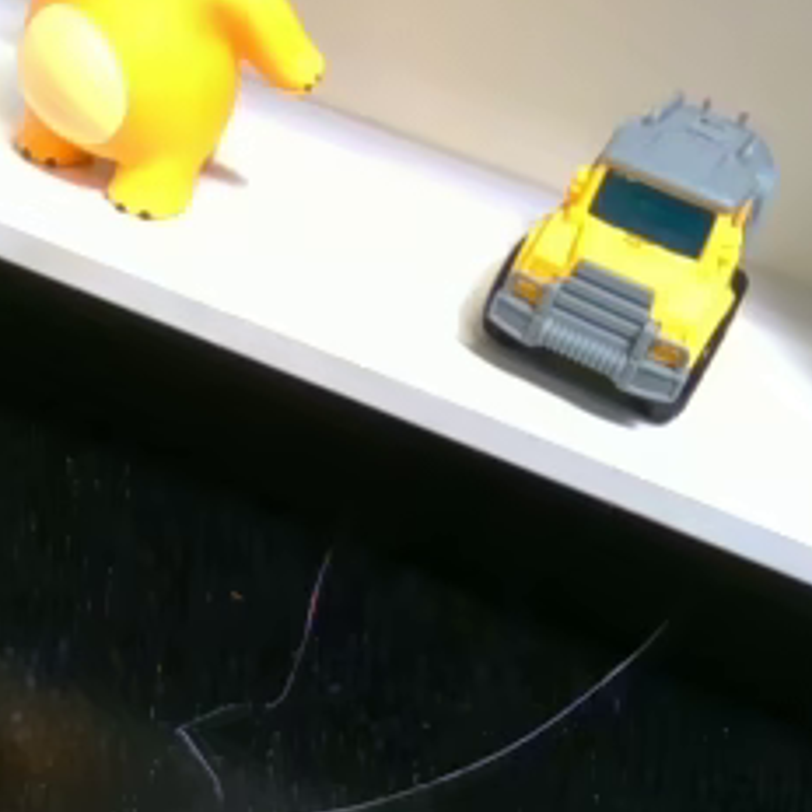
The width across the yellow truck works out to 5.4cm.
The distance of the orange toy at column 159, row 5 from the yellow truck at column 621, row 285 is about 14.6cm.
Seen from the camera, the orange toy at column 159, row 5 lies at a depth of 30.8cm.
